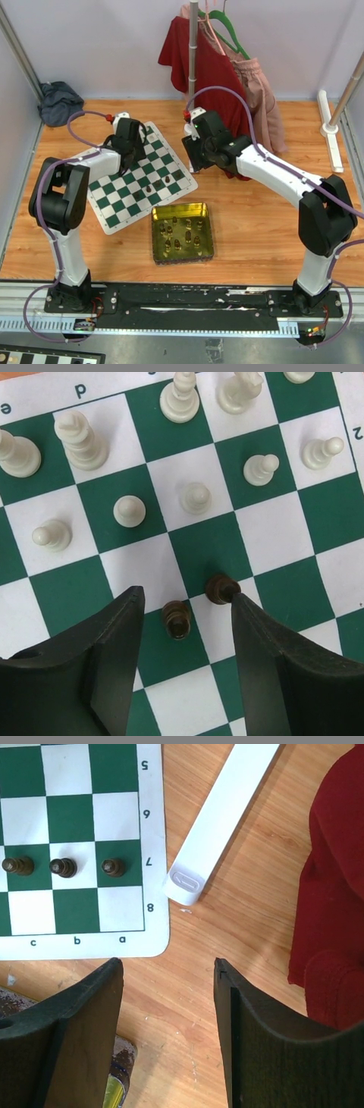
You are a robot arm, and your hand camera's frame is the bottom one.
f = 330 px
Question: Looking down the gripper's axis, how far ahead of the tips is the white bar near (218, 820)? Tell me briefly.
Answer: About 0.133 m, forward only.

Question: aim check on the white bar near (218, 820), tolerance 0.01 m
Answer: No

